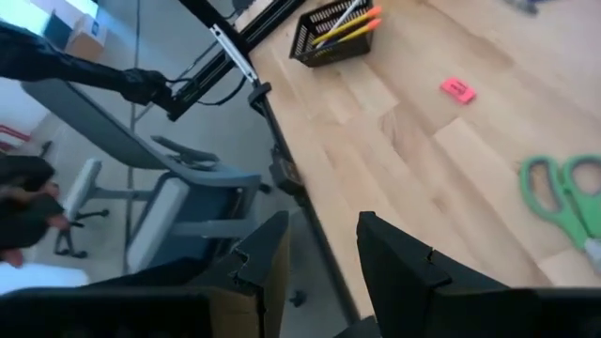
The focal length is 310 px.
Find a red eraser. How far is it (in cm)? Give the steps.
Location: (464, 94)
Edges: (445, 80), (471, 99)
Apparent span = √((471 − 445)² + (99 − 80)²) = 32 px
Real span ≈ 4.6 cm
Depth = focal length × real span / apparent span = 310 × 4.6 / 32 = 44.6 cm
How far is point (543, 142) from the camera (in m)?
0.34
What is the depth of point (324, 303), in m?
1.27
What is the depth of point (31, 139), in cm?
504.3
